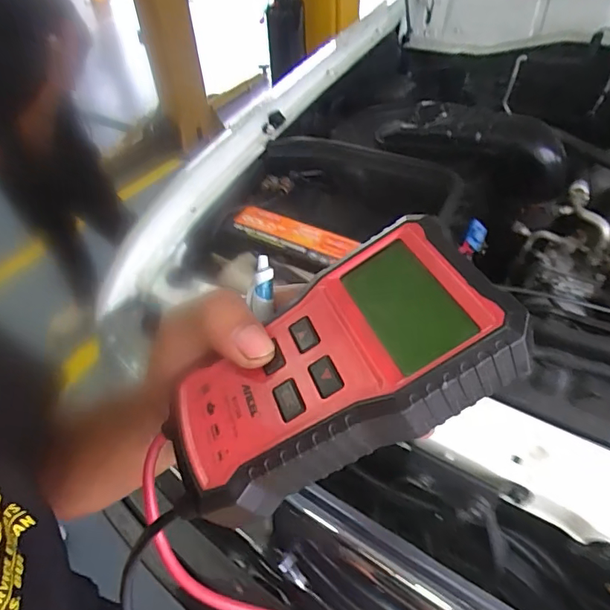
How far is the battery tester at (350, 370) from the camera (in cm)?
20.0
